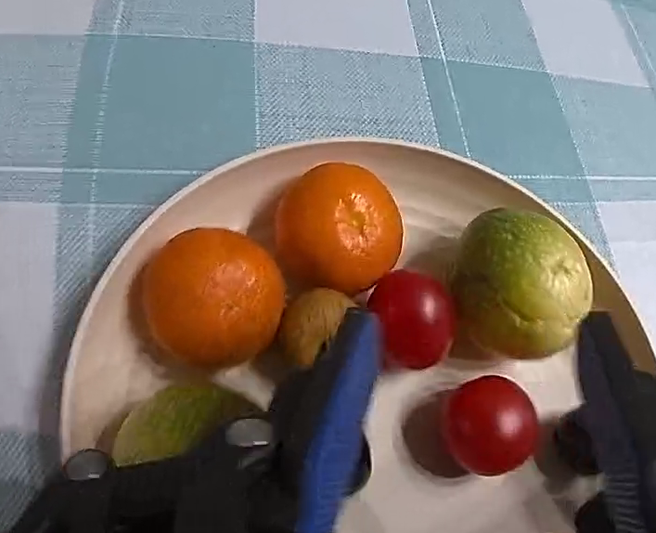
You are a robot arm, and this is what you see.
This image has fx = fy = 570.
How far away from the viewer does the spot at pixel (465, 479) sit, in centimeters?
19.0 centimeters
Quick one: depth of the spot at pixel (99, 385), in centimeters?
16.3 centimeters
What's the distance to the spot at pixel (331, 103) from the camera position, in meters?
0.239 meters
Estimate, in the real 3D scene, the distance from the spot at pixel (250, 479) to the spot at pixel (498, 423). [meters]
0.109 meters
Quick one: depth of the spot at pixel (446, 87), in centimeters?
25.8 centimeters
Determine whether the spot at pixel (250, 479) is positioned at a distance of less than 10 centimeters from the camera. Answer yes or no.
yes
